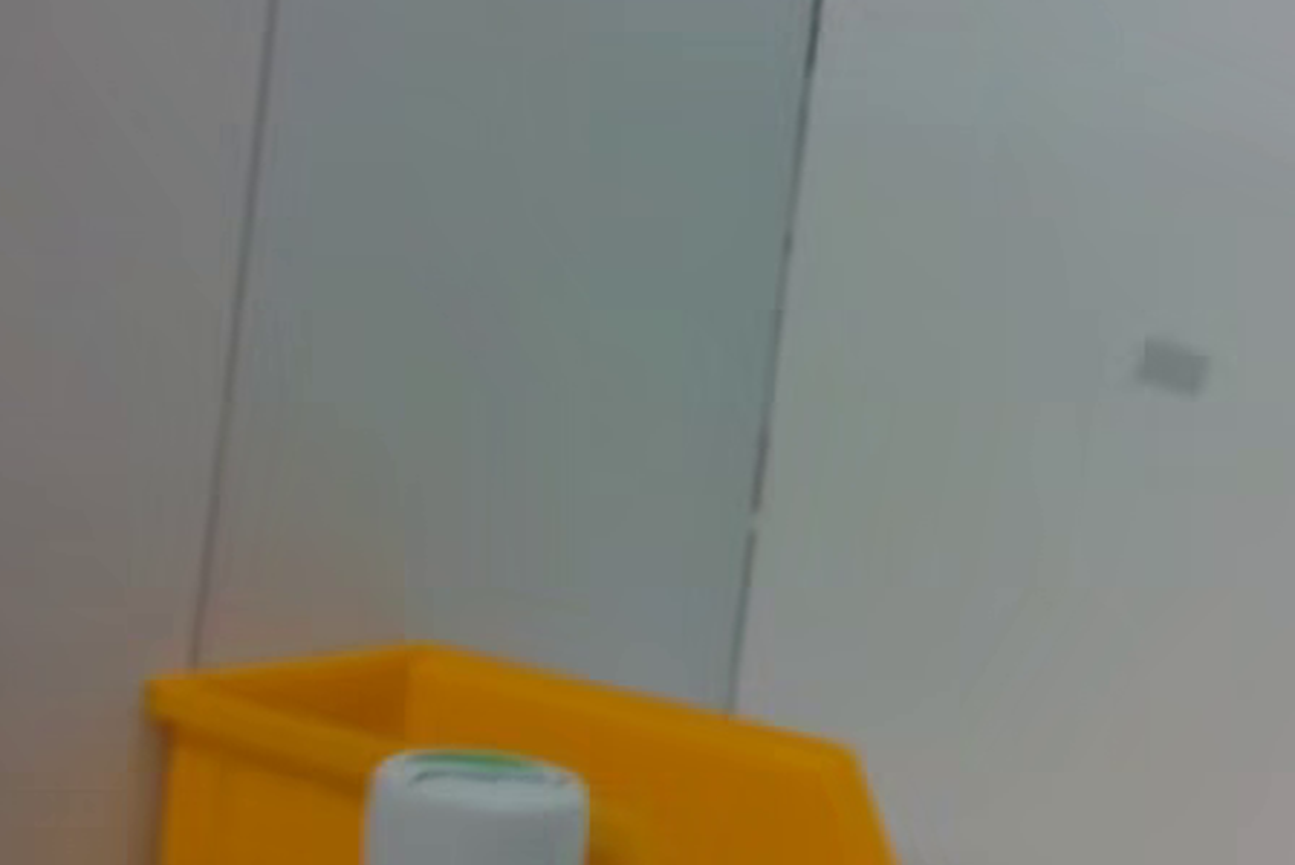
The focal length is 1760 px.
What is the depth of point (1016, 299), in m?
0.85
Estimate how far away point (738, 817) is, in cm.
59.0
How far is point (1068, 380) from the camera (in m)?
0.84
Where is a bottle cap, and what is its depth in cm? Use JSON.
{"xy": [478, 834], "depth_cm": 23.7}
